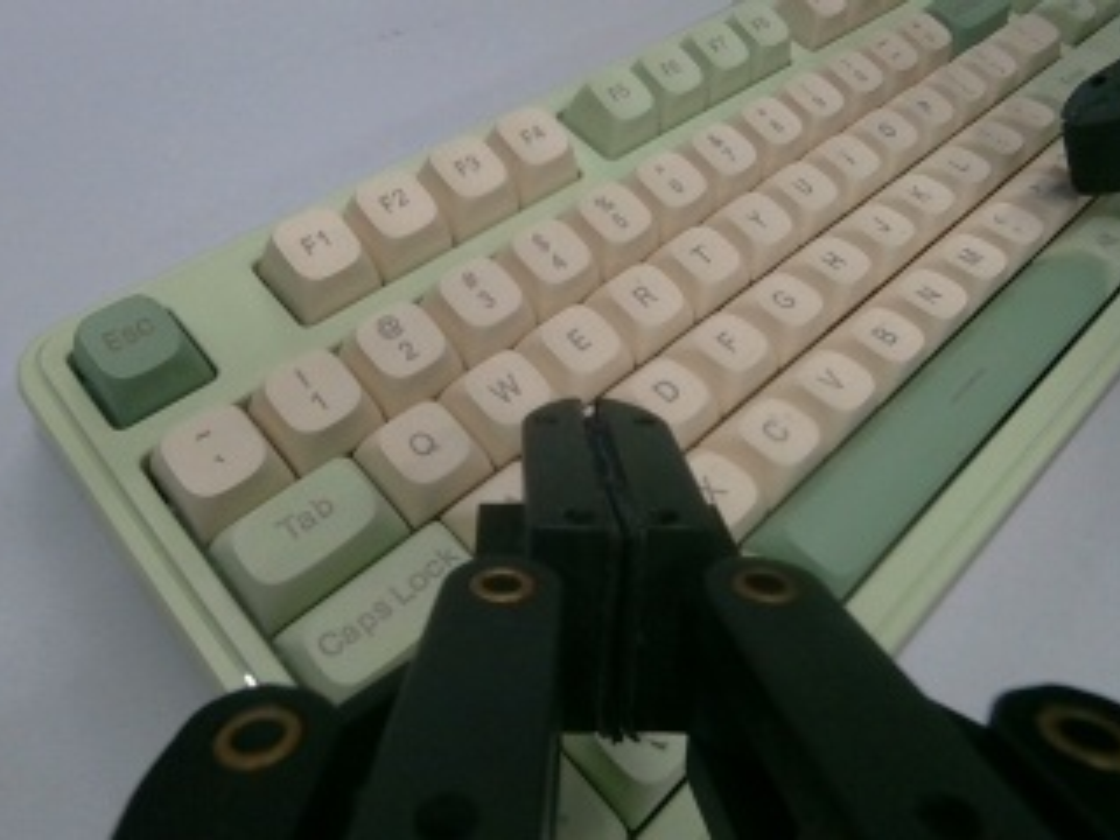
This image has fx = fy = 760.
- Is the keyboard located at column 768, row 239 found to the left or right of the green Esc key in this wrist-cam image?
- Right
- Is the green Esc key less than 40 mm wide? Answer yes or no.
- Yes
